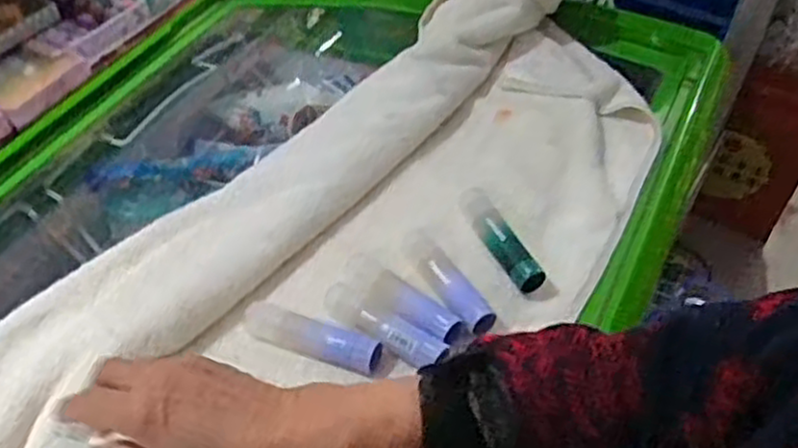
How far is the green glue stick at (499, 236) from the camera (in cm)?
58.1
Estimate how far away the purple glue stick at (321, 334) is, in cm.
51.7
